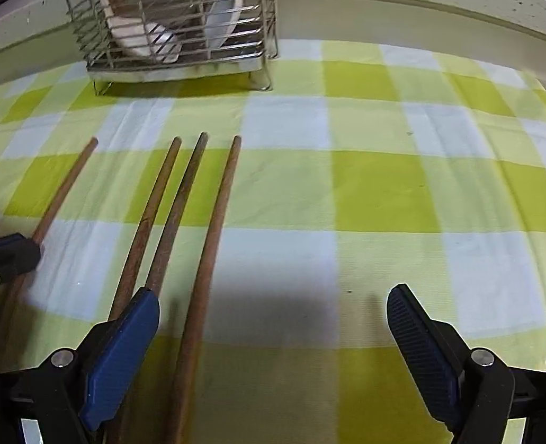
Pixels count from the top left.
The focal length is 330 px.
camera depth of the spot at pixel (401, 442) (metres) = 0.10
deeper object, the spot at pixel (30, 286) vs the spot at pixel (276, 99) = spot at pixel (276, 99)
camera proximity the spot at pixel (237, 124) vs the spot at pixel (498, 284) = spot at pixel (498, 284)
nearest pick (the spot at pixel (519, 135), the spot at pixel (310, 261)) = spot at pixel (310, 261)
